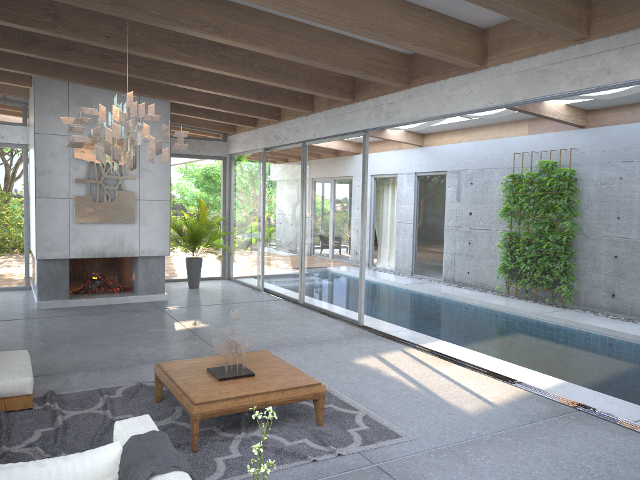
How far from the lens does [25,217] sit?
402 inches

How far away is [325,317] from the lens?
27.6ft

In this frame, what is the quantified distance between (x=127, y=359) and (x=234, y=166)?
6547mm

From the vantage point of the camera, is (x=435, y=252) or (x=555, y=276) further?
(x=435, y=252)

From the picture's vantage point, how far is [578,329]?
8261 millimetres

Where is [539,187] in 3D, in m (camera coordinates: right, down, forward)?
(3.90, -0.94, 9.88)

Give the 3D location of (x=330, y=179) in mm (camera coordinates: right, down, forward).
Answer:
(159, -930, 8550)

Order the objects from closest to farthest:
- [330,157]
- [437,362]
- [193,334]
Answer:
[437,362]
[193,334]
[330,157]

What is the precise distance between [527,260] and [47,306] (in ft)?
27.0

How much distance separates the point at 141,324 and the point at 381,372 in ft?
12.0

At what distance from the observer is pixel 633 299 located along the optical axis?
864 cm

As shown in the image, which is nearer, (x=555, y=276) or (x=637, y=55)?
(x=637, y=55)

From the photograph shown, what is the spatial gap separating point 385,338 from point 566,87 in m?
3.75

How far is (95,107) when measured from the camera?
874 centimetres

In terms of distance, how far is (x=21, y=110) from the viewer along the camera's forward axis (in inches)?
398

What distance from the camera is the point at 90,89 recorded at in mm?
8682

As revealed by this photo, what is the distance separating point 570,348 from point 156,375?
17.1ft

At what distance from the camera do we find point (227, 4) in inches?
214

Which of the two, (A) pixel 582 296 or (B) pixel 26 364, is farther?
(A) pixel 582 296

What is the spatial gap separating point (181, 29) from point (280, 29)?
104 cm

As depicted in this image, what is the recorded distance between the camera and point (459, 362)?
20.0 ft

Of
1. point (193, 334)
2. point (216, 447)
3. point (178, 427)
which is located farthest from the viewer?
point (193, 334)

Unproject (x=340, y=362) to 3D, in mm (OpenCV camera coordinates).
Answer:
(221, 1337, 6034)
